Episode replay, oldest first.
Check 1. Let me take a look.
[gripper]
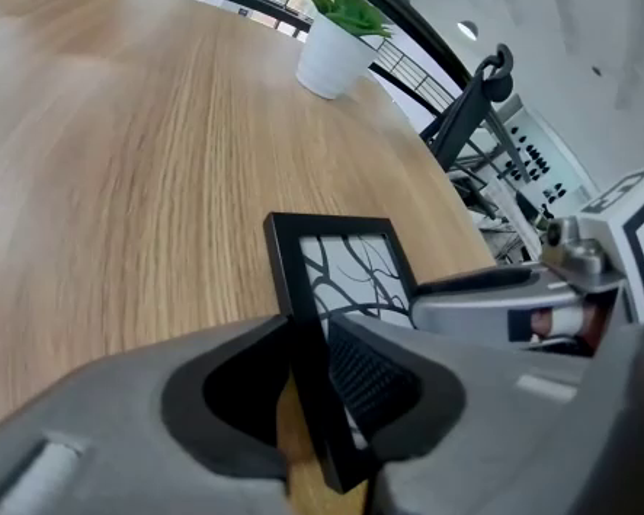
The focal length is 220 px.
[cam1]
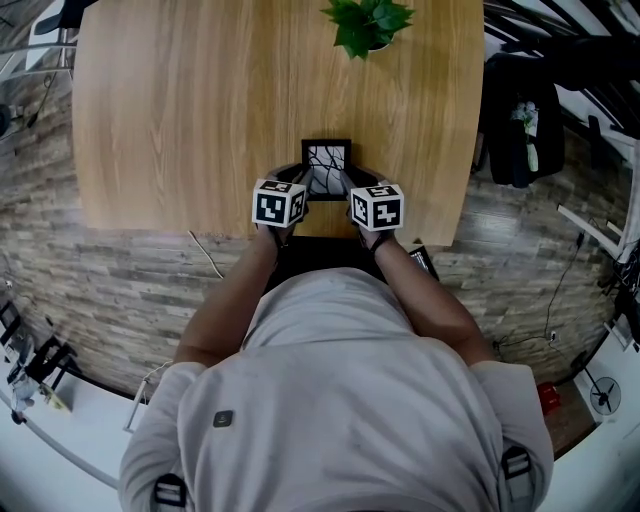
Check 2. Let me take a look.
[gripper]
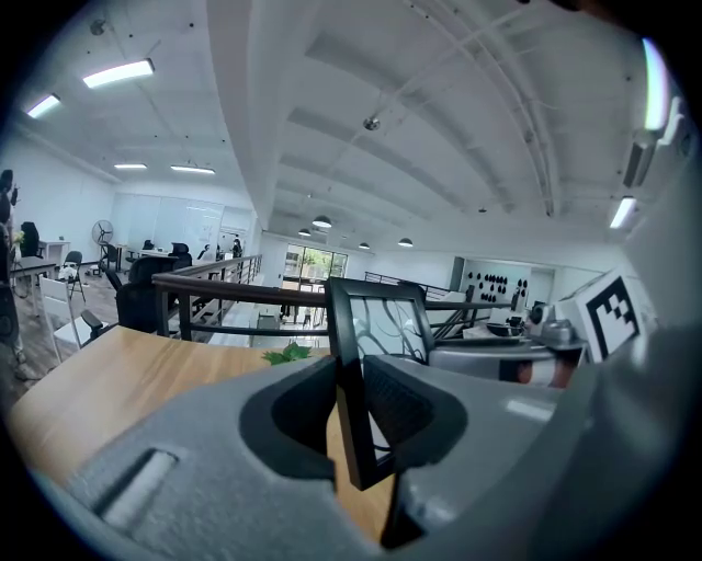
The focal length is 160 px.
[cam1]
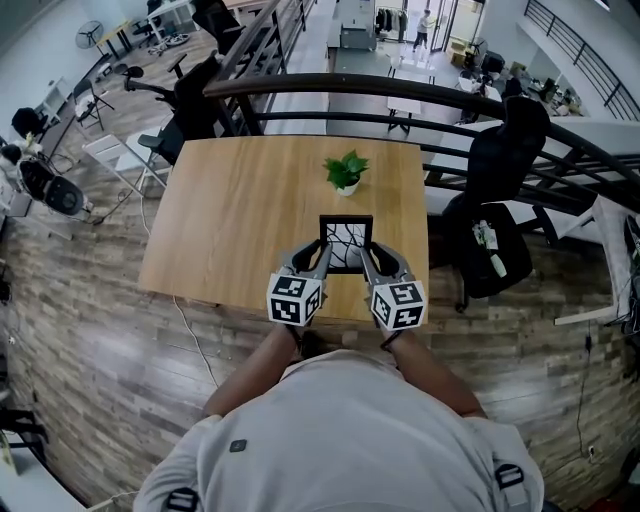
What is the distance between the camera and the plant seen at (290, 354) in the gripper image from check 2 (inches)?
19.5 inches.

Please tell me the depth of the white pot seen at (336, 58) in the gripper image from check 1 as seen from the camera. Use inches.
8.2 inches.

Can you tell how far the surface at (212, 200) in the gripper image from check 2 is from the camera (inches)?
149.4 inches.

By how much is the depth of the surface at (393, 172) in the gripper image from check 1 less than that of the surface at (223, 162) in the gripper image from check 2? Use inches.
116.5 inches.

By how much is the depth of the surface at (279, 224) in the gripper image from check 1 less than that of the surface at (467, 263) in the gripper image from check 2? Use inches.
235.9 inches.

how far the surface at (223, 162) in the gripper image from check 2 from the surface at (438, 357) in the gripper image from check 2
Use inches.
221.4 inches.

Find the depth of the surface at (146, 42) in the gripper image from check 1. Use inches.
4.9 inches.

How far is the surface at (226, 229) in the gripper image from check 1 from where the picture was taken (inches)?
4.8 inches.

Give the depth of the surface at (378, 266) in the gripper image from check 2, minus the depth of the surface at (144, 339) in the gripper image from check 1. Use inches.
303.5 inches.

